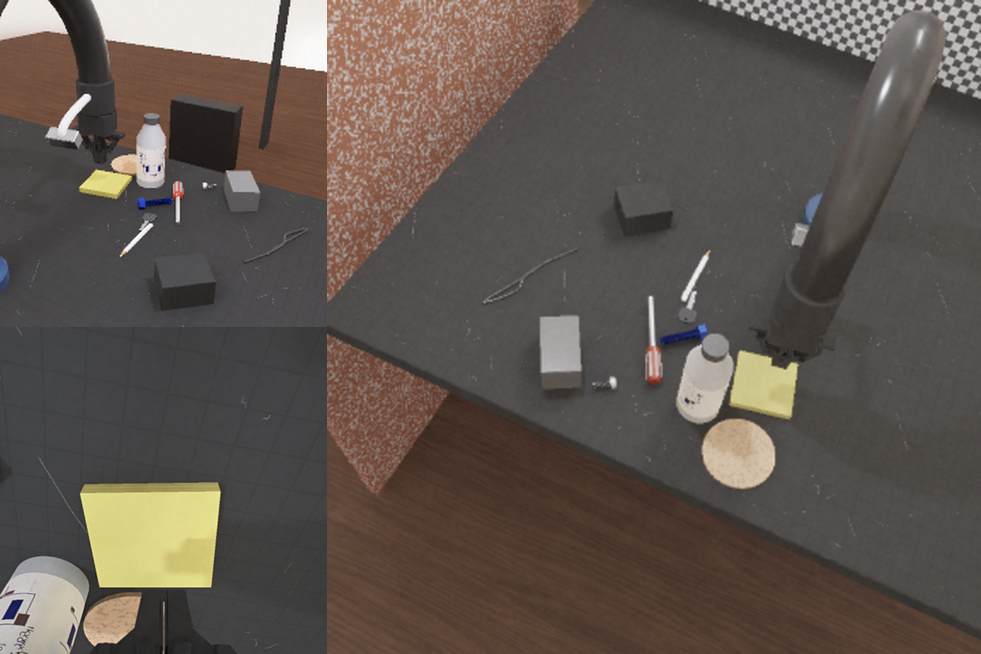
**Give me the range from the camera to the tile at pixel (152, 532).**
17.2 cm.

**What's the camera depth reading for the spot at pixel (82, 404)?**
14.2 cm.

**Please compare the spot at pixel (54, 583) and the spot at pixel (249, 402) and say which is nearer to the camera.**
The spot at pixel (249, 402).

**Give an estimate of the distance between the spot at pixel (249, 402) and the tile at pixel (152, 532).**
9.1 cm.

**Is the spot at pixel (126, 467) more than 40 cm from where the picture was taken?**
Nope.

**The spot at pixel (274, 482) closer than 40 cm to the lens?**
Yep.

